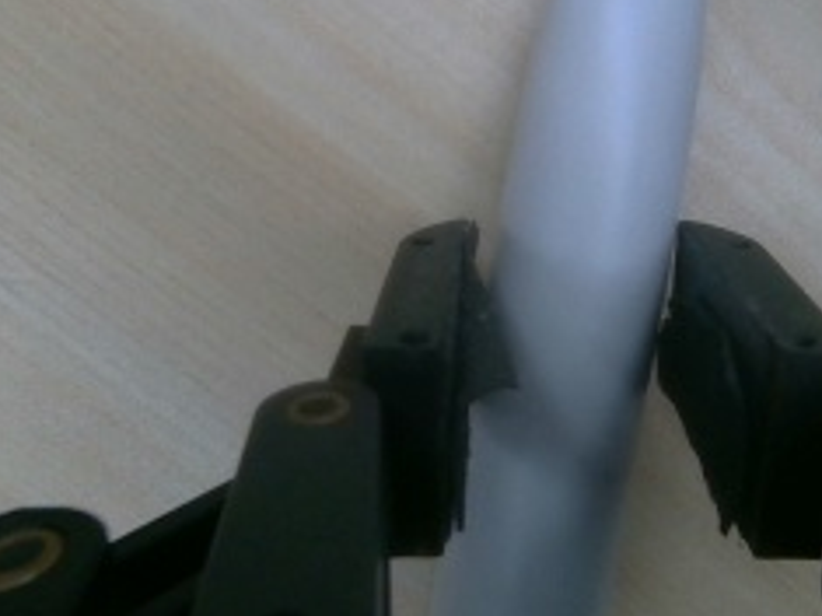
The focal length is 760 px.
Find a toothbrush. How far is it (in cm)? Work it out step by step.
Pixel: (592, 187)
Endpoints: (506, 220), (668, 248)
Size in the image = √((668 − 506)² + (248 − 220)²) = 164 px
Actual size ≈ 1.9 cm
Depth = focal length × actual size / size in the image = 760 × 1.9 / 164 = 8.8 cm
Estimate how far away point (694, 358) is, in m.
0.085
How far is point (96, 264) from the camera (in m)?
0.122
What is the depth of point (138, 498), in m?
0.124
